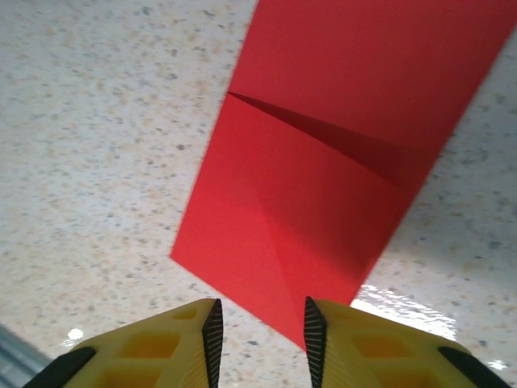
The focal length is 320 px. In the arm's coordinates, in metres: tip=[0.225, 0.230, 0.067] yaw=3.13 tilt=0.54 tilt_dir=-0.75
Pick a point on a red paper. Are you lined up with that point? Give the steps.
Red paper: pixel (350, 92)
Spot straight below the gripper: (315, 259)
Error right in the image ≈ 0.015 m
Error up in the image ≈ 0.073 m
Image right, in the arm's axes = (cos(yaw), sin(yaw)) = (cos(3.13), sin(3.13)) = (-1.000, 0.012)
Image up, in the arm's axes = (-sin(yaw), cos(yaw)) = (-0.012, -1.000)
Move = error right * image right + error up * image up = 0.015 * (-1.000, 0.012) + 0.073 * (-0.012, -1.000) = (-0.016, -0.073) m
Goal = tip + move = (0.225, 0.230) + (-0.016, -0.073) = (0.209, 0.157) m
Distance to move = sqrt((-0.016)^2 + (-0.073)^2) = 0.075 m
Lined up (within 0.02 m)? 0.075 >= 0.02, so no
